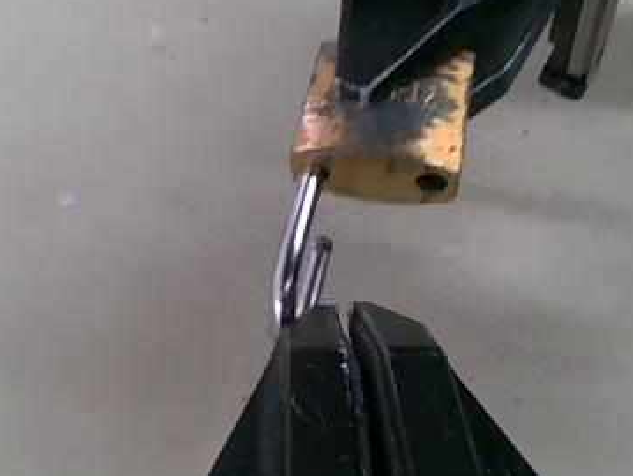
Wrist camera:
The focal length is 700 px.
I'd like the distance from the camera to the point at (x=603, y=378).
17.2 cm
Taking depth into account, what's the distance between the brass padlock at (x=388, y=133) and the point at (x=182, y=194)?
10.9 cm
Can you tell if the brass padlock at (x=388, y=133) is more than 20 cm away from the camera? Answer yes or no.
no
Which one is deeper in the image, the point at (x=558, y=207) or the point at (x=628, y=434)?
the point at (x=558, y=207)
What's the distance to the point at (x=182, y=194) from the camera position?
19.7 cm
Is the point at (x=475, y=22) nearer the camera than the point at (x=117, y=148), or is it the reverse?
the point at (x=475, y=22)
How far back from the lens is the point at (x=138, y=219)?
18.9 cm
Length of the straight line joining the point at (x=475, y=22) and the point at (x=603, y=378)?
10.8 cm
